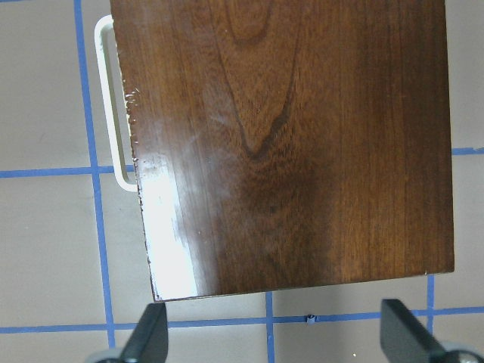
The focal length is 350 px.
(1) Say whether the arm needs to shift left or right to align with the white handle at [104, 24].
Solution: left
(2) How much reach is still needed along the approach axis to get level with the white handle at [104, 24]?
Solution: Estimated 189mm.
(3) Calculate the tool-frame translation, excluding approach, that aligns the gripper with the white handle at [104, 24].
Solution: Shift 144mm left and 186mm up.
